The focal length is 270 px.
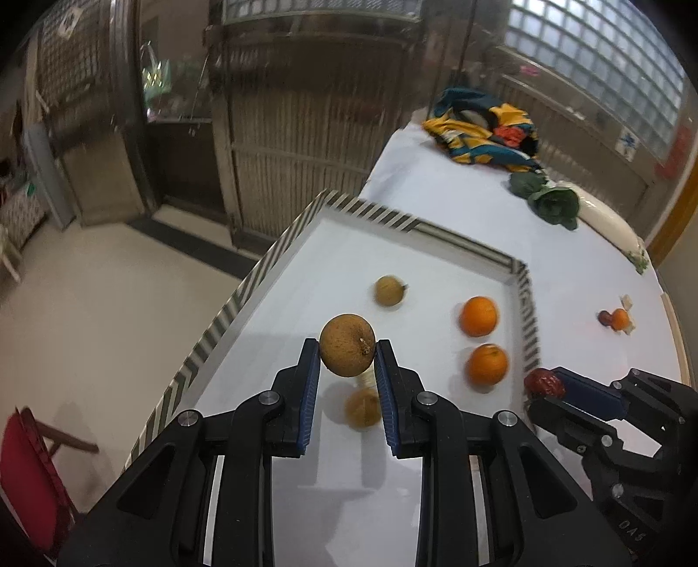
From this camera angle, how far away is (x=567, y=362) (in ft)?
0.653

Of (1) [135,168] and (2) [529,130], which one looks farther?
(1) [135,168]

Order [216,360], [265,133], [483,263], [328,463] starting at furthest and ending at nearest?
[265,133], [483,263], [216,360], [328,463]

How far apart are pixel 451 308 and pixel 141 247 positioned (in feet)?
5.490

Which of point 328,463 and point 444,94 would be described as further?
point 444,94

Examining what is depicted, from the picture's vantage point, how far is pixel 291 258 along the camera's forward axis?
0.238 metres

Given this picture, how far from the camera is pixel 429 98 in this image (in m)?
0.559

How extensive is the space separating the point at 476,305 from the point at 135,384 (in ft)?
3.910

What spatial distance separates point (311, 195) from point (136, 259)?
43.36 inches

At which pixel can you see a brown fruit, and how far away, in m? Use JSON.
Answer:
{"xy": [346, 344], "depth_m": 0.109}

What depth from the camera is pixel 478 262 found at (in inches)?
9.87

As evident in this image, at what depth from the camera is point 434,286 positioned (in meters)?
0.240

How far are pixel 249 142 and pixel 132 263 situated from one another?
3.241 ft

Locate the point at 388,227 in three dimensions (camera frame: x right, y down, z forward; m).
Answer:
(0.043, -0.058, 0.263)

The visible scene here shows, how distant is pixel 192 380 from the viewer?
0.141m

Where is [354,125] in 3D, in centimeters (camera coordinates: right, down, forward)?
(2.8, -47.2, 69.9)

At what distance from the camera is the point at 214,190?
1.252 metres

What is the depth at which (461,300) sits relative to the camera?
0.233 metres
